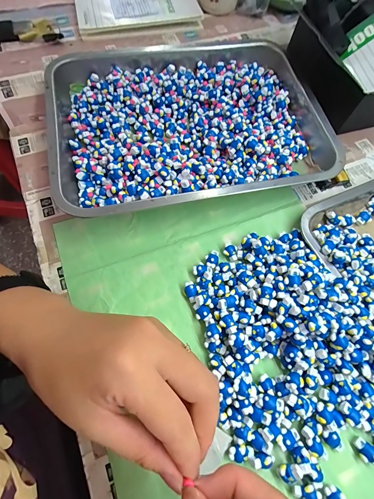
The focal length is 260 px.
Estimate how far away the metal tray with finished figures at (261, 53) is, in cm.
34.4
